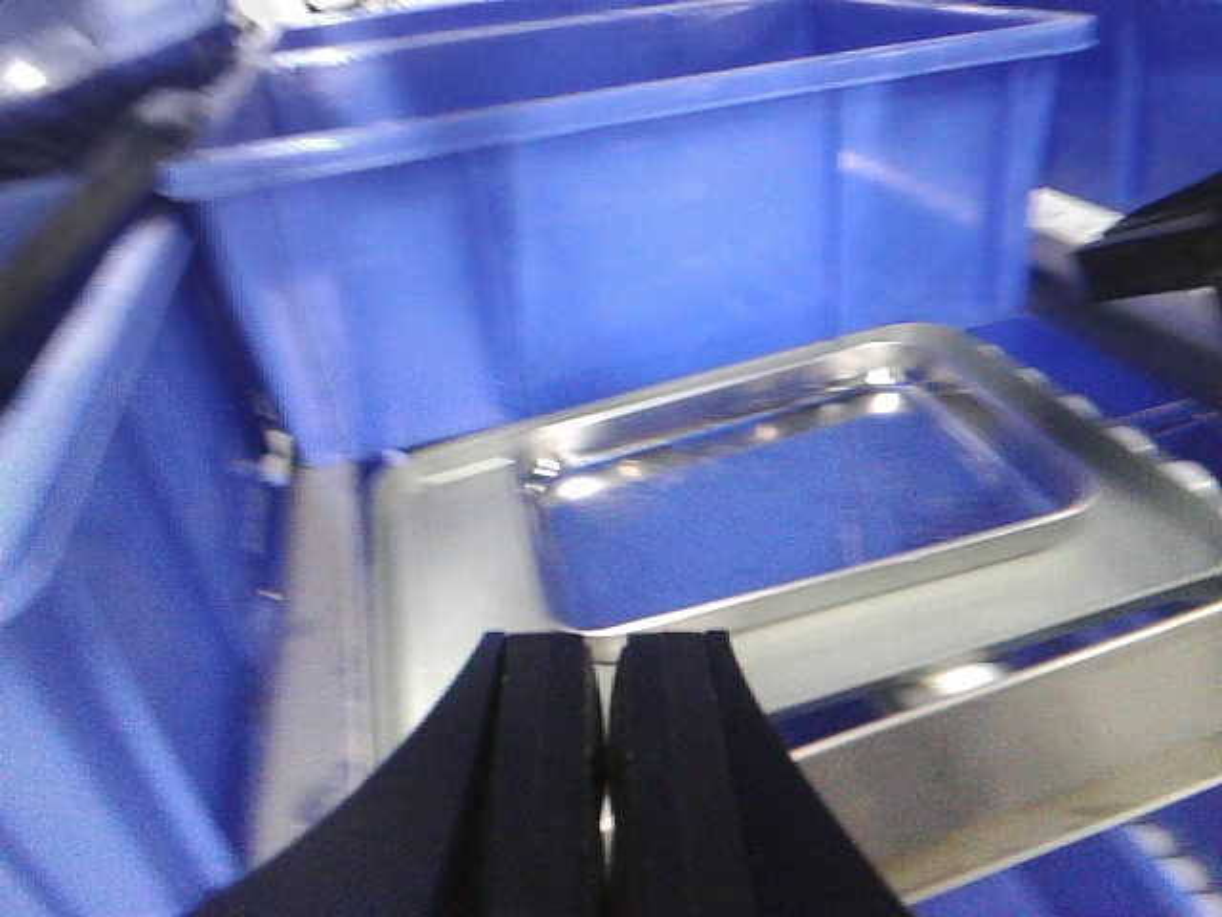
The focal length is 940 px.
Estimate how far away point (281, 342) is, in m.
0.461
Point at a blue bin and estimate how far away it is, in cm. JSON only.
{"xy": [503, 224], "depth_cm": 45.5}
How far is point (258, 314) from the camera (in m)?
0.451
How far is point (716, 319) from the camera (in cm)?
51.6
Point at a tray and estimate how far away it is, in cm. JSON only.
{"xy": [684, 543], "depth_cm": 40.1}
